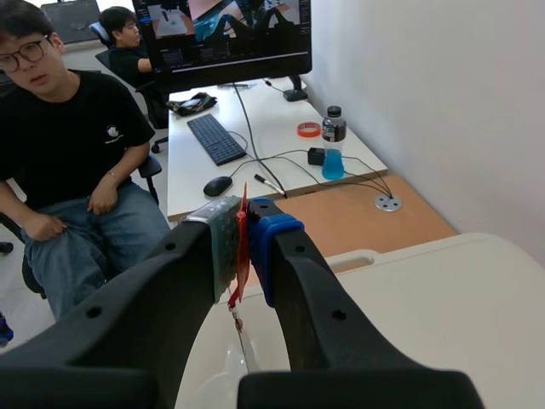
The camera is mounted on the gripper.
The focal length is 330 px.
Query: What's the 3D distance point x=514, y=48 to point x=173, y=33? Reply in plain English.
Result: Approximately 102.1 cm.
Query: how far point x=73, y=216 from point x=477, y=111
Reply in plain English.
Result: Estimated: 124.5 cm.
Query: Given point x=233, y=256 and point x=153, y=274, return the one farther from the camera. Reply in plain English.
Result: It would be point x=233, y=256.
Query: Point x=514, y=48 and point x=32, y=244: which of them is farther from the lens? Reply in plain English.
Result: Point x=32, y=244, it's more distant.
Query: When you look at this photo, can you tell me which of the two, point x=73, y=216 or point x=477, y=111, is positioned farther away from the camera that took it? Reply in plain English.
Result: It's point x=73, y=216.
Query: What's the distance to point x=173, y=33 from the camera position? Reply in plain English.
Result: 115.3 cm or so.
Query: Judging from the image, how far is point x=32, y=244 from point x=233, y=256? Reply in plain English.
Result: 128.2 cm
